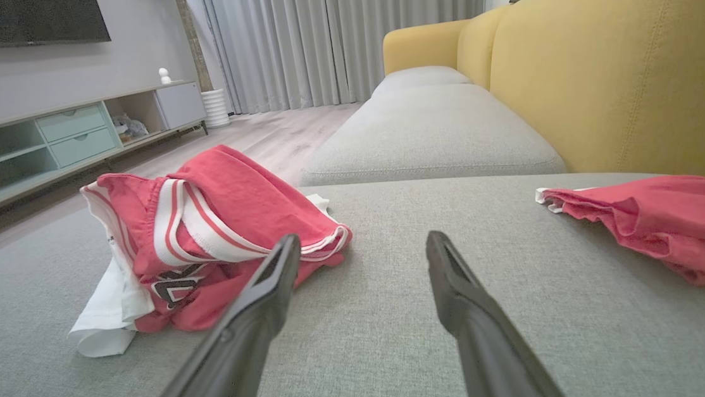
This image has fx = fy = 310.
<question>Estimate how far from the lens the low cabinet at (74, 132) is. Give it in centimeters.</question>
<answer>186.6</answer>
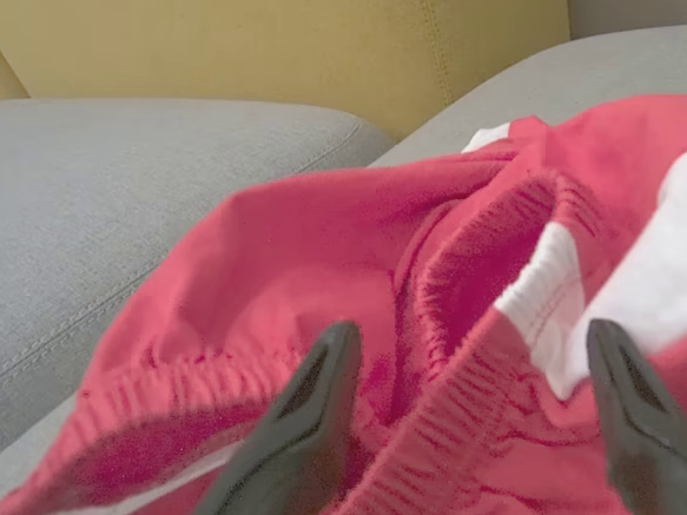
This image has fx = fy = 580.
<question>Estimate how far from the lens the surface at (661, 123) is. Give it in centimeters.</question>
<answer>12.5</answer>
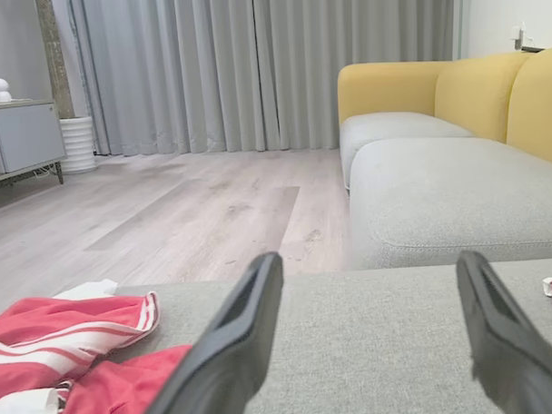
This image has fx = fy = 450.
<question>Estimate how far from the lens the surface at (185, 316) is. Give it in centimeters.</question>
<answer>42.8</answer>
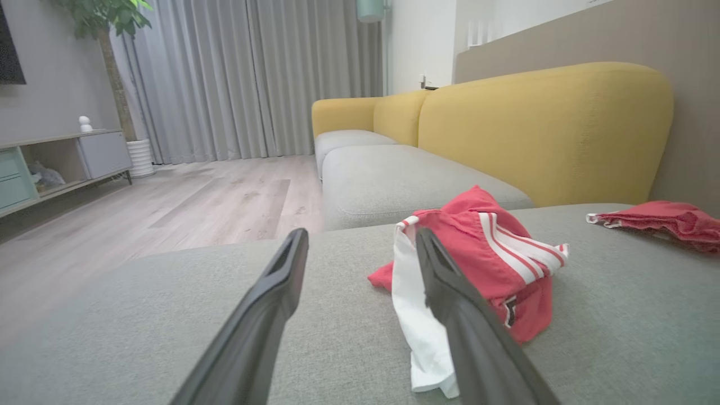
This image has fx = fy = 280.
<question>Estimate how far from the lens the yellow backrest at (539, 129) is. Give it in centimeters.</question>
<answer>78.0</answer>
